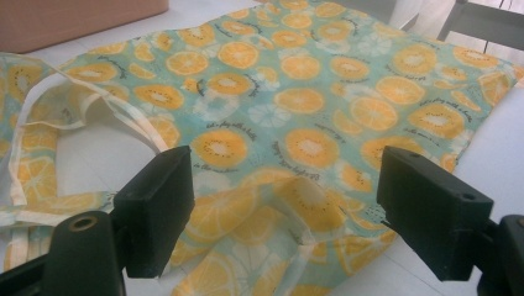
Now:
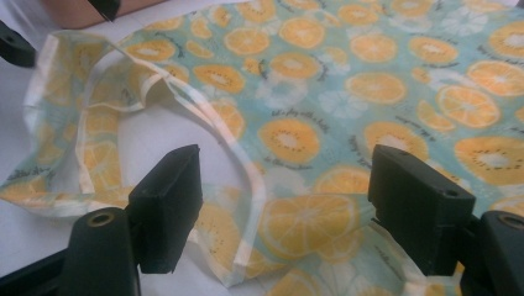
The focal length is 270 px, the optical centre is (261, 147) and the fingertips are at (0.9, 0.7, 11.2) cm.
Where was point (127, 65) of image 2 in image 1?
[68, 86]
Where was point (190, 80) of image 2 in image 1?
[130, 99]
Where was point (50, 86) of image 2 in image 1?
out of view
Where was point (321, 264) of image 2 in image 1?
[235, 245]
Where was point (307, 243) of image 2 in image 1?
[220, 225]
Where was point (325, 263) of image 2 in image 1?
[240, 244]
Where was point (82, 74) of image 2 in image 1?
[18, 94]
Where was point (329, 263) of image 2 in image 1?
[244, 245]
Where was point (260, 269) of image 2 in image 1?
[182, 255]
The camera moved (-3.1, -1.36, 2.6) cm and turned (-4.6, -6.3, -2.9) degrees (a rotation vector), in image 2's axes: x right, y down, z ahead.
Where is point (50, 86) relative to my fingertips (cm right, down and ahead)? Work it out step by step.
Same point in image 1: out of view, so can't triangulate
Depth ≈ 18.6 cm
Right of the camera ≈ -14.8 cm
Down from the camera ≈ -4.2 cm
From the fingertips = (right, down, depth) − fingertips = (-14.8, -4.2, 18.6) − (0.9, 0.7, 11.2) = (-15.7, -4.9, 7.4) cm
Between the fingers? no
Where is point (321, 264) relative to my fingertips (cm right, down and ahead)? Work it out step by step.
Same point in image 1: (235, 245)
Lens distortion: small
With the camera's turn undone = (235, 245) rotated by (4.6, 6.3, 2.9) degrees = (261, 220)
Parallax in x = 261 − 321 = -60 px
Pixels from centre = 261 − 261 = 0 px
Depth = (focal length × move right − pixels from centre × move ahead) ÷ parallax = (270 × (-3.1) − 0 × 2.6) ÷ (-60) = (-837 − 0) ÷ (-60) = -837 ÷ (-60) = 13.9 cm
Right of the camera = (x − centre x) × depth ÷ focal length = (321 − 261) × 13.9 ÷ 270 = 3.1 cm
Down from the camera = (y − centre y) × depth ÷ focal length = (264 − 147) × 13.9 ÷ 270 = 6.0 cm
From the fingertips = (right, down, depth) − fingertips = (3.1, 6.0, 13.9) − (0.9, 0.7, 11.2) = (2.2, 5.3, 2.7) cm
Between the fingers? no
